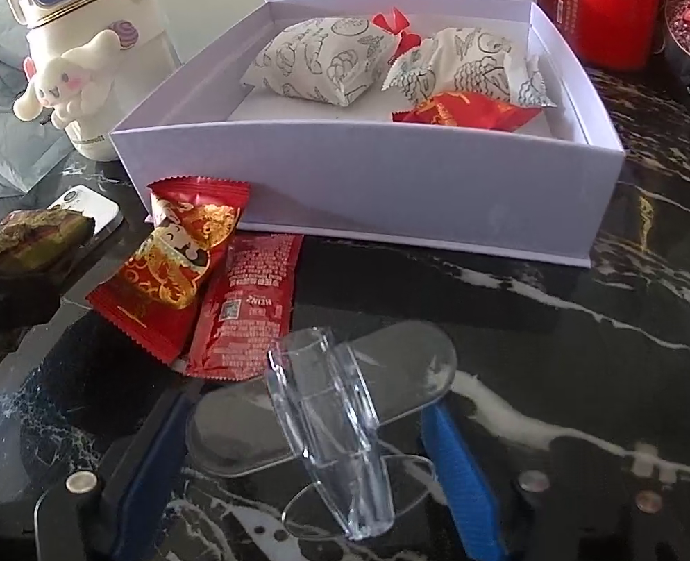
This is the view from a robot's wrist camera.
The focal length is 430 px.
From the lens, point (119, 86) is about 21.3 centimetres away.
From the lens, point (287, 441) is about 10.8 centimetres away.
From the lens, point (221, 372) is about 15.0 centimetres away.
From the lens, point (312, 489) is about 12.6 centimetres away.
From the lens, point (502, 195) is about 15.5 centimetres away.
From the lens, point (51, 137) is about 59.6 centimetres away.
